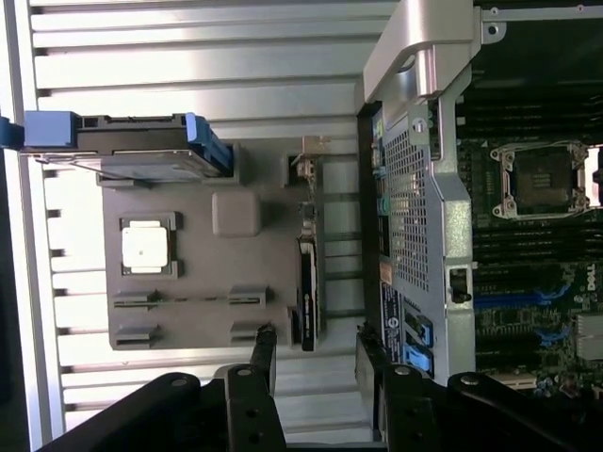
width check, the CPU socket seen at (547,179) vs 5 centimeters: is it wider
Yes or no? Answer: Yes
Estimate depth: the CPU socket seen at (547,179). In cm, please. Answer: It's about 35.9 centimeters away.
